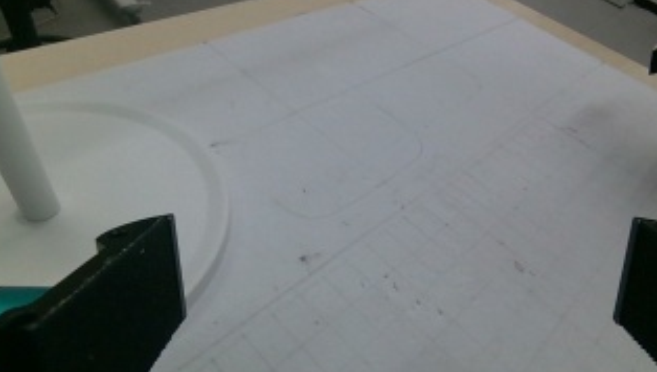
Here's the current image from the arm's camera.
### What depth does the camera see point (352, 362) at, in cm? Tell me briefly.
Point (352, 362) sits 23.8 cm from the camera.

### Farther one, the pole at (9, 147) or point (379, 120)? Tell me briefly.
Of the pair the pole at (9, 147) and point (379, 120), the one farther out is point (379, 120).

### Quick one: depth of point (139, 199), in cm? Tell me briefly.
Along the camera's viewing axis, point (139, 199) is 28.5 cm out.

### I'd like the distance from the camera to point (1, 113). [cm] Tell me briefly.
Point (1, 113) is at a depth of 21.7 cm.

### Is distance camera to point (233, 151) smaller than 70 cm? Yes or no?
Yes.

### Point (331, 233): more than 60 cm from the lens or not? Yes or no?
No.

